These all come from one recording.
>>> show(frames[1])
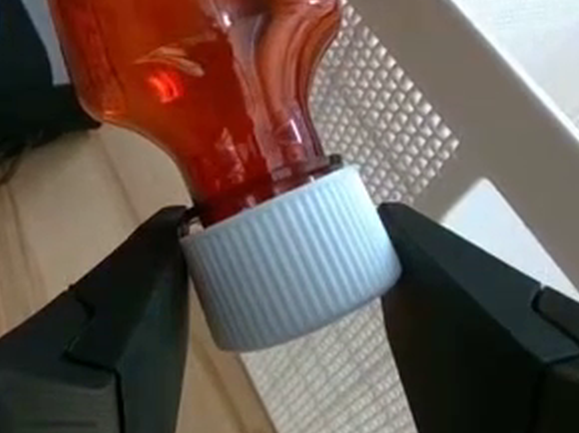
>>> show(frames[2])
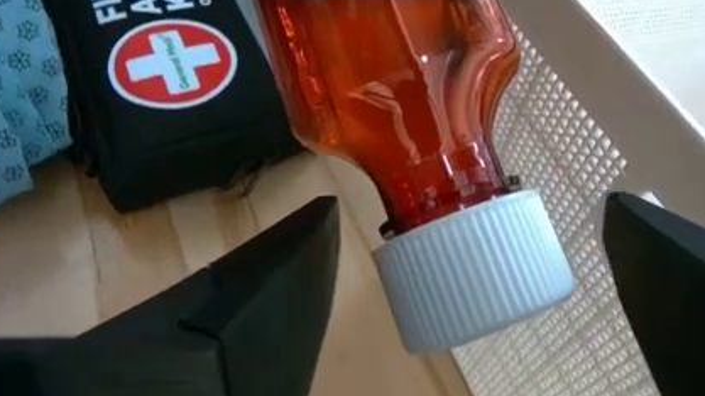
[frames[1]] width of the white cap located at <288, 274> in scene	1.8 cm
